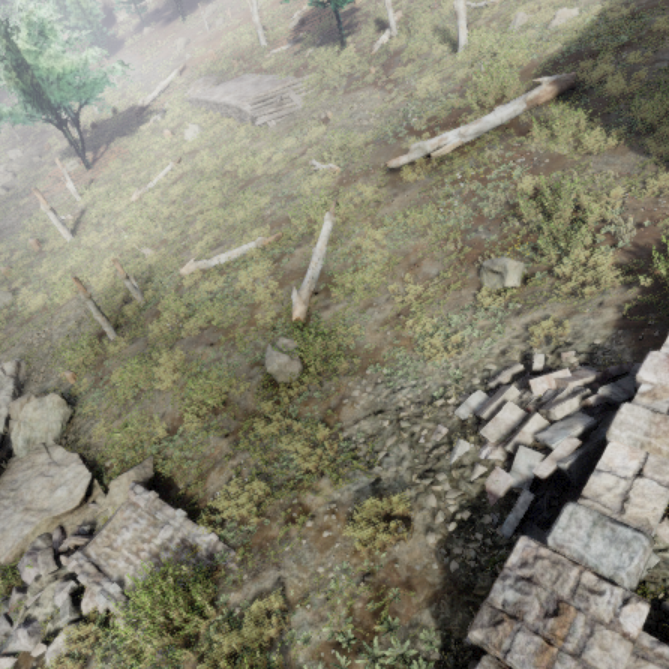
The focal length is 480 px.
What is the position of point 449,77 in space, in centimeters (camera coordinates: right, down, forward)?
(428, -960, 1947)

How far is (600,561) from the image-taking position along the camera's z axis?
16.4 ft

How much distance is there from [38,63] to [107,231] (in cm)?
1492

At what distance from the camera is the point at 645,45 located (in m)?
14.6

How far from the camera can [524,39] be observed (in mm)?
17507

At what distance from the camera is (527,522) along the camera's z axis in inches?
251

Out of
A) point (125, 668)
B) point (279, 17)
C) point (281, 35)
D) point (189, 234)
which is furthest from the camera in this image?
point (279, 17)

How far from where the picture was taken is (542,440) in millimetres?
6829

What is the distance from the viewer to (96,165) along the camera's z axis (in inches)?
1391

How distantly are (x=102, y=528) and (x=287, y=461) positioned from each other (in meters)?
4.26

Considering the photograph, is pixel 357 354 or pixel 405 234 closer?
pixel 357 354

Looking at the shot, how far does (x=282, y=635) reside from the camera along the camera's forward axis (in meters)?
6.56

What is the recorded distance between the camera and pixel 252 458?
9915 mm

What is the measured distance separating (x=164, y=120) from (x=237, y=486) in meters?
34.1

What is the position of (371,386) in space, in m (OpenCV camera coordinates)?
(0.76, 1.15, 10.19)

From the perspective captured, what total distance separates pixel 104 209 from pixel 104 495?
2140 cm

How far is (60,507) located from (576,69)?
59.5ft

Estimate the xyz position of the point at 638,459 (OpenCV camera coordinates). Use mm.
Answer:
(3619, 1526, 5784)

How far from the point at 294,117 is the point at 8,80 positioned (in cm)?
1784

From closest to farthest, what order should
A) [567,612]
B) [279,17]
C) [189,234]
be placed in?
[567,612] < [189,234] < [279,17]

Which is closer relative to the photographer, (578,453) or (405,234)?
(578,453)

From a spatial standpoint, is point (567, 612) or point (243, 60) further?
point (243, 60)

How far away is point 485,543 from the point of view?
6411 mm
